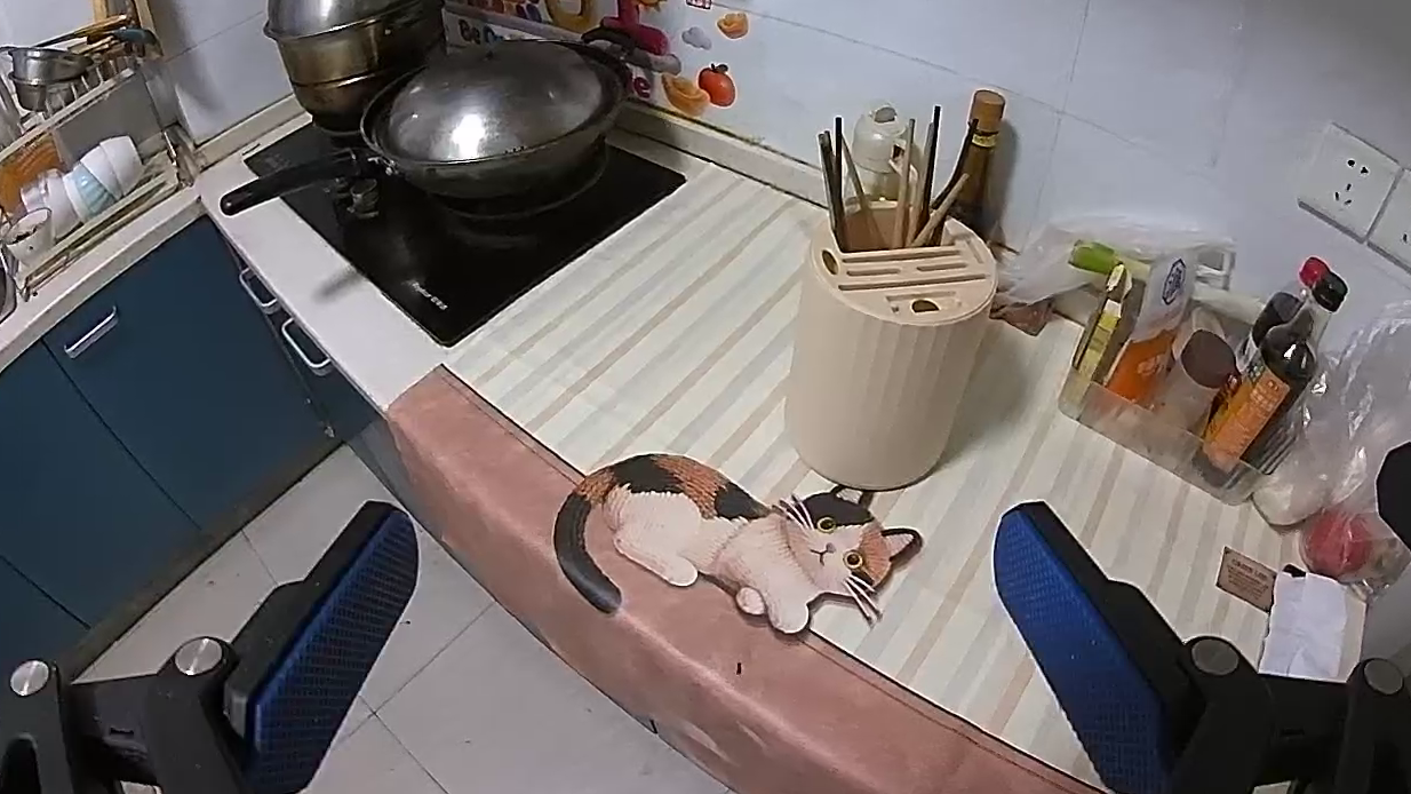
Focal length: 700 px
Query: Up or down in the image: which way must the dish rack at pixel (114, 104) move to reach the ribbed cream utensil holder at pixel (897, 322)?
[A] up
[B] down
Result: [B] down
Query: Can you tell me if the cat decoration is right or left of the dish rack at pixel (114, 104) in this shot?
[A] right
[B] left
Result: [A] right
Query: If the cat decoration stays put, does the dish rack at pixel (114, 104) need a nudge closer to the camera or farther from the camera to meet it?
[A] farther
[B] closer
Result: [B] closer
